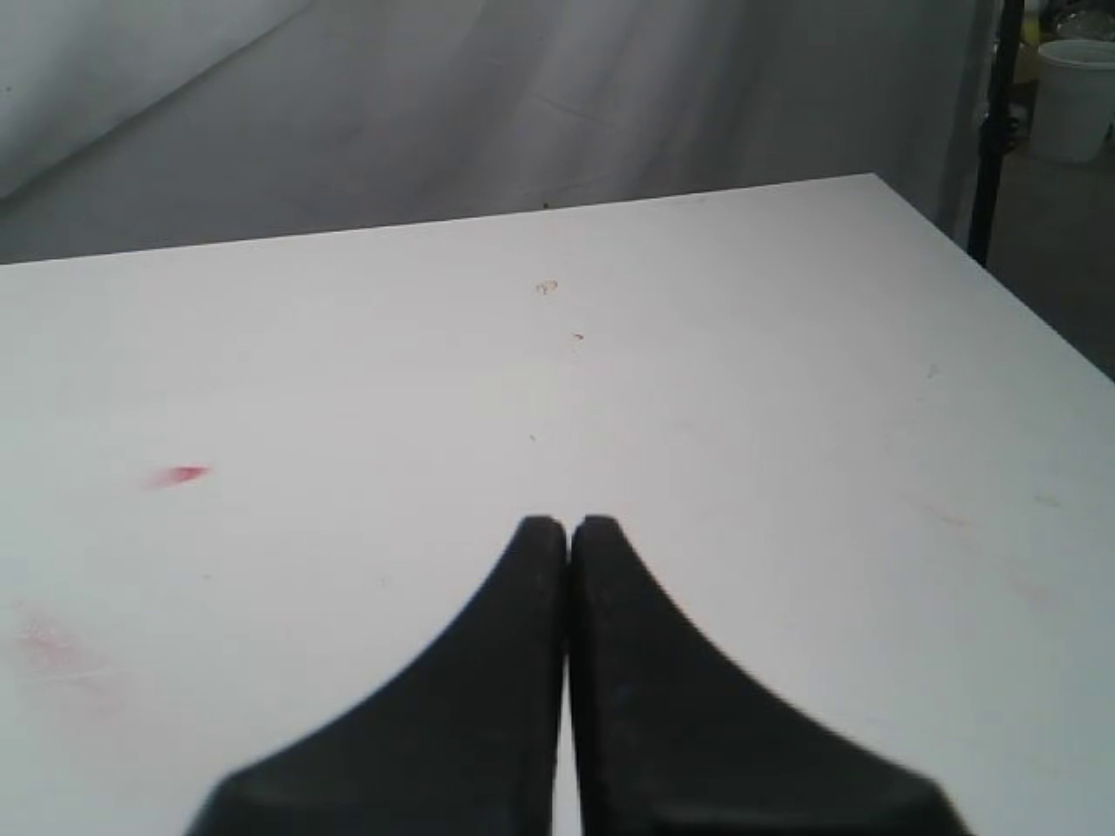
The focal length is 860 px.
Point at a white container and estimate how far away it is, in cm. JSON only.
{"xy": [1074, 112], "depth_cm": 242.9}
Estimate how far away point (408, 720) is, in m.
0.067
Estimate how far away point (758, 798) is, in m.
0.053
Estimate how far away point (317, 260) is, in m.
0.630
